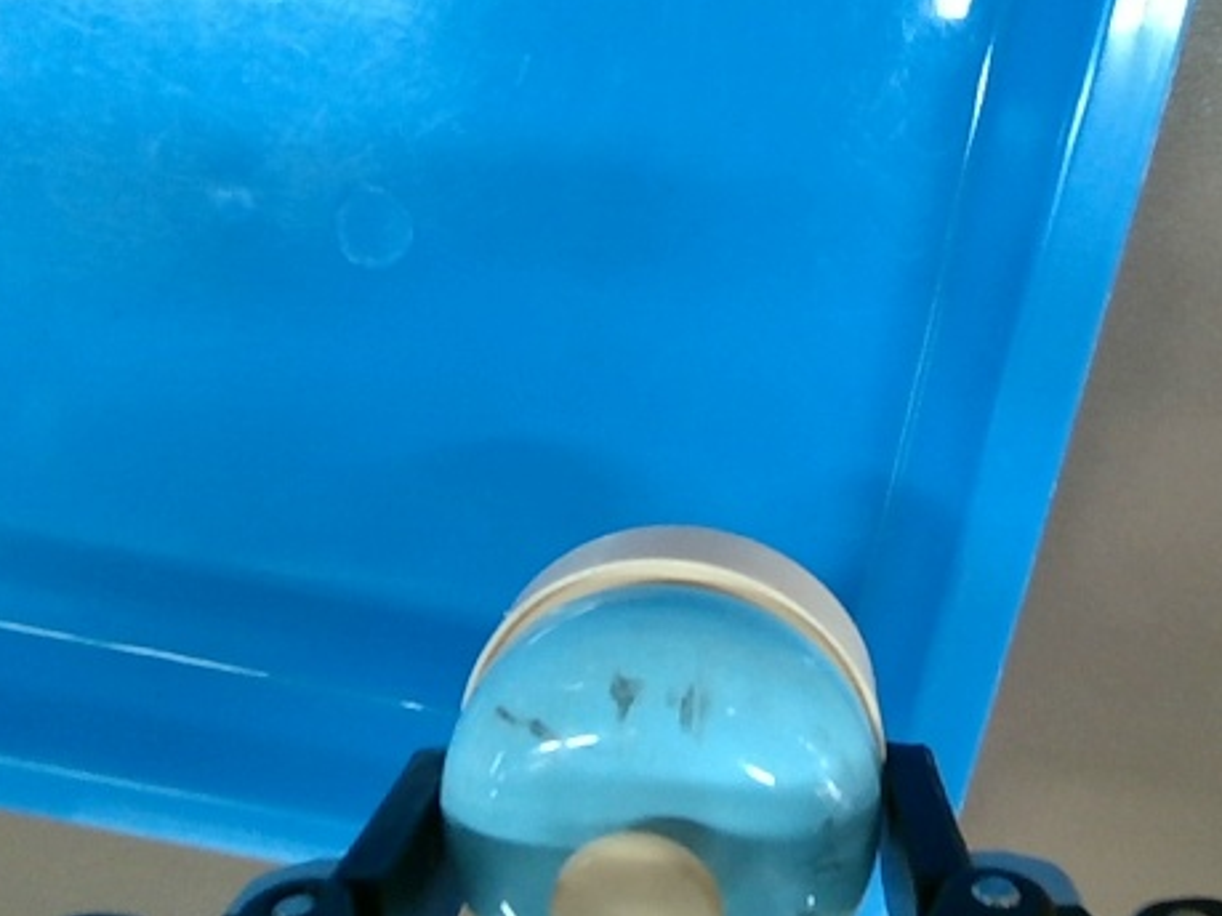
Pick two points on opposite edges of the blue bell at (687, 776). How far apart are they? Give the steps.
Actual size ≈ 5.7 cm
Edges: (445, 760), (880, 789)
Apparent size = √((880 − 445)² + (789 − 760)²) = 436 px
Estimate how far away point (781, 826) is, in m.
0.12
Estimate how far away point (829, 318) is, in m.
0.21
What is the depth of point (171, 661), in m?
0.24
